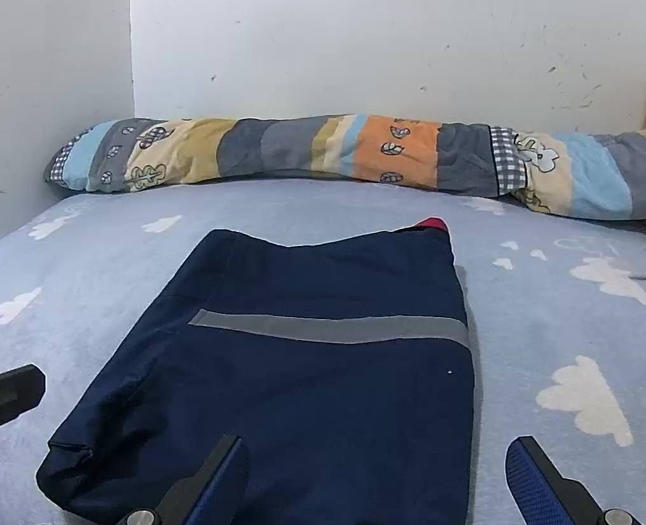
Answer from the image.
Q: how far away is the dark blue jacket at pixel 297,395 from the camera in this shot
Measure in cm. Tell me briefly.
A: 24.0 cm from the camera.
Q: Going by depth from the camera, is the surface at 392,466 the nearer one relative to the patchwork bolster at pixel 367,160?
A: yes
Q: How much extra depth does the surface at 63,175 have over the surface at 216,383? Measure in cm. Tell me briefly.
A: 67.6 cm behind.
Q: Quick one: depth of the surface at 362,70? Measure in cm. Tell me briefly.
A: Estimated at 119.2 cm.
Q: how far past the surface at 390,518 is the surface at 156,294, depth-wise
Measure in cm. Tell me briefly.
A: 27.4 cm.
Q: Please give distance of the surface at 156,294 from the patchwork bolster at pixel 367,160. Measure in cm. Tell me briefly.
A: Somewhere around 50.9 cm.
Q: How far do you reckon the dark blue jacket at pixel 297,395 is from the surface at 390,518? Measure in cm. Tell me briefly.
A: Around 10.1 cm, point to point.
